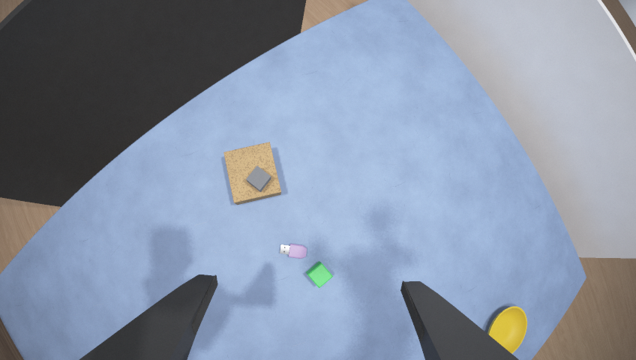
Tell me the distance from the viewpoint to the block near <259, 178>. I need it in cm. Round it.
35 cm
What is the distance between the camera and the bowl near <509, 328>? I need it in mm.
423 mm
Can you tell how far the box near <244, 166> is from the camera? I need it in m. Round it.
0.37 m
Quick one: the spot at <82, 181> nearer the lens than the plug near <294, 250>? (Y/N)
N
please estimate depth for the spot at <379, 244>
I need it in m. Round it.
0.42 m
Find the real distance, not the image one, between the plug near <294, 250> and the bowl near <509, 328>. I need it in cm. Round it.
41 cm
